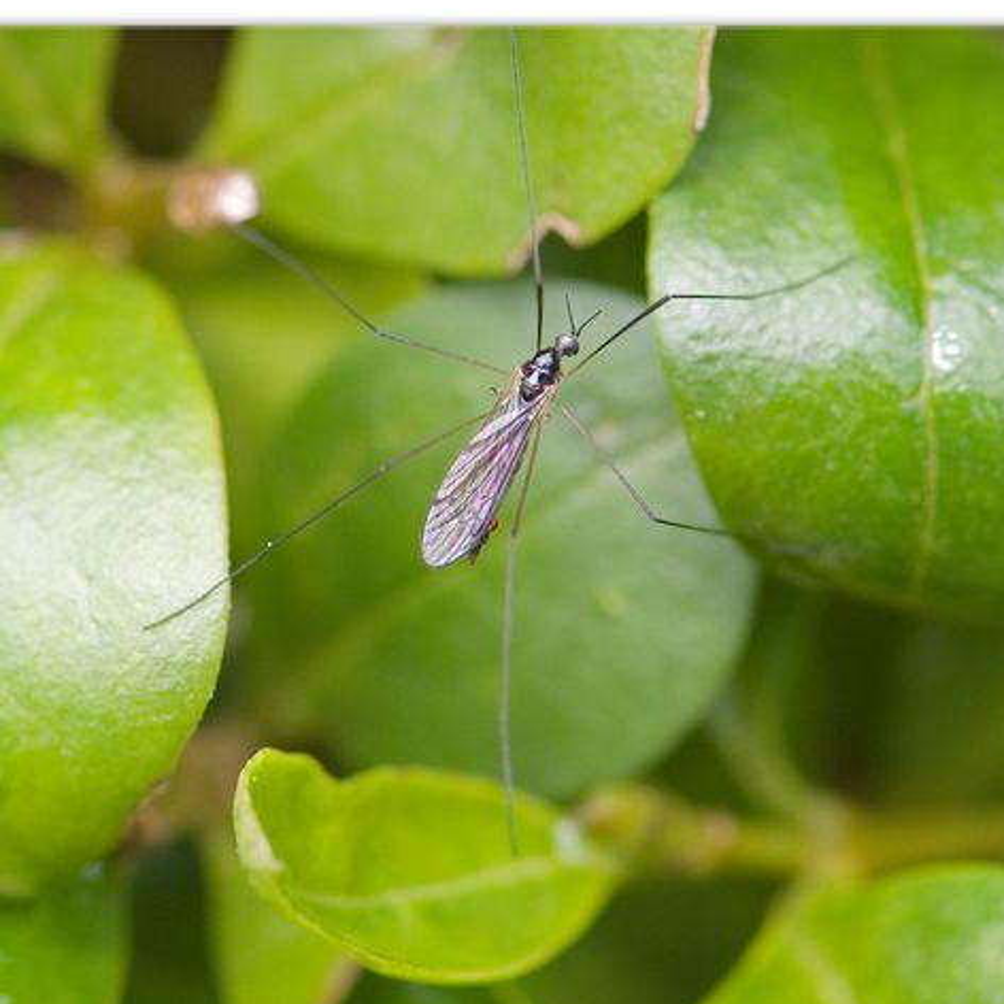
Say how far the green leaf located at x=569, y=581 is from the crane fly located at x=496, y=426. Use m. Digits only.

0.008

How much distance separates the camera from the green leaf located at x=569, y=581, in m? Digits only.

0.121

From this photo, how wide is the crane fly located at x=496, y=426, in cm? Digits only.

3.3

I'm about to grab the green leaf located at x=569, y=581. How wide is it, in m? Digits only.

0.023

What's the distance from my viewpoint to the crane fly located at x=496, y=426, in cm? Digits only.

12.2

